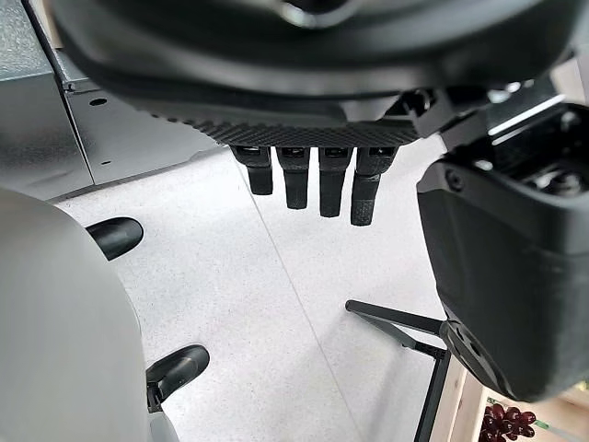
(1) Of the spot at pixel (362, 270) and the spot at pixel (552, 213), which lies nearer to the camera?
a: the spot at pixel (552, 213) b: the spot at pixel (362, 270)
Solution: a
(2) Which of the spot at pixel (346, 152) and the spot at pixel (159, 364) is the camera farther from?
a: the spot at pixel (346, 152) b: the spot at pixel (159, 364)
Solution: b
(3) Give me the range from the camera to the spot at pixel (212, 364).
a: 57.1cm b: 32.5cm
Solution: a
